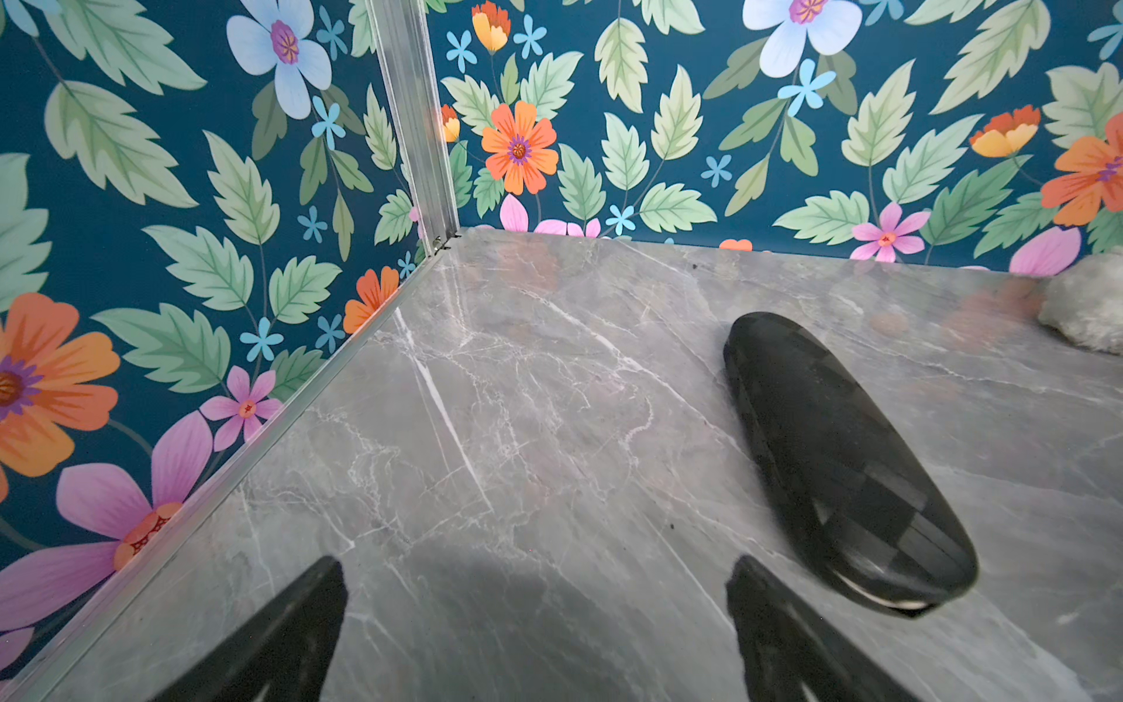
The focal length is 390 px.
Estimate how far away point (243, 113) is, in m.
0.27
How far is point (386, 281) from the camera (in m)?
0.42
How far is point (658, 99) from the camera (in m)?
0.36
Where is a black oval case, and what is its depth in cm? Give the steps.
Pixel: (844, 462)
Endpoints: (778, 506), (893, 426)
Span in pixels = sqrt((893 - 778)^2 + (506 - 426)^2) = 140 px
True span ≈ 6.3 cm
Distance from the camera = focal length * true span / span in pixels = 390 * 6.3 / 140 = 17.6 cm
